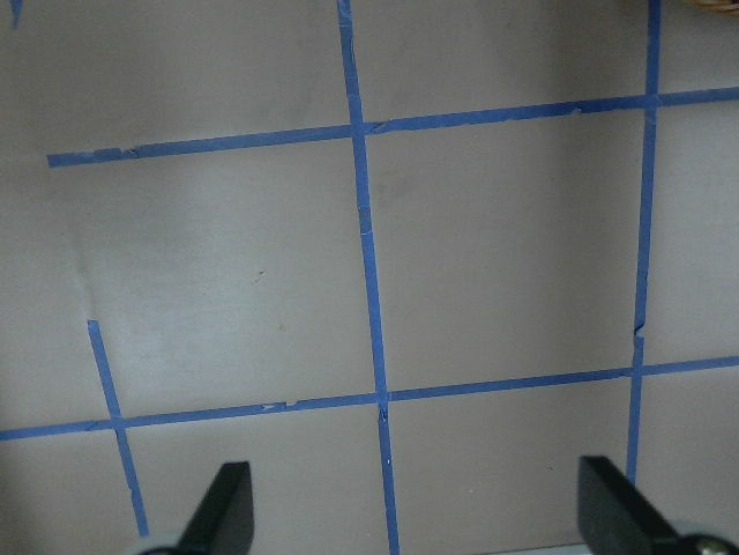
<question>What depth would a depth sensor at the camera report for the spot at pixel column 311, row 56?
[1] 190 mm
[2] 890 mm
[3] 412 mm
[4] 1925 mm</question>
<answer>[3]</answer>
<question>Let me know the depth of the spot at pixel column 268, row 485.
[1] 518 mm
[2] 359 mm</question>
<answer>[1]</answer>
<question>If I'm looking through this camera, how far away is the spot at pixel column 54, row 137?
[1] 424 mm
[2] 614 mm
[3] 292 mm</question>
<answer>[1]</answer>
<question>Tell me how far into the scene the spot at pixel column 74, row 58 sits, measured from the camera.
[1] 577 mm
[2] 817 mm
[3] 288 mm
[4] 408 mm</question>
<answer>[4]</answer>
<question>what depth is the spot at pixel column 176, row 207 at
[1] 442 mm
[2] 224 mm
[3] 58 mm
[4] 114 mm</question>
<answer>[1]</answer>
<question>How far away does the spot at pixel column 66, row 241 sit from the point where this was shot?
[1] 447 mm
[2] 304 mm
[3] 207 mm
[4] 658 mm</question>
<answer>[1]</answer>
<question>Camera distance of the spot at pixel column 141, row 127?
[1] 675 mm
[2] 1077 mm
[3] 423 mm
[4] 265 mm</question>
<answer>[3]</answer>
<question>How long would a straight line from the spot at pixel column 74, row 58 to the spot at pixel column 66, row 241 be?
[1] 94 mm
[2] 145 mm</question>
<answer>[2]</answer>
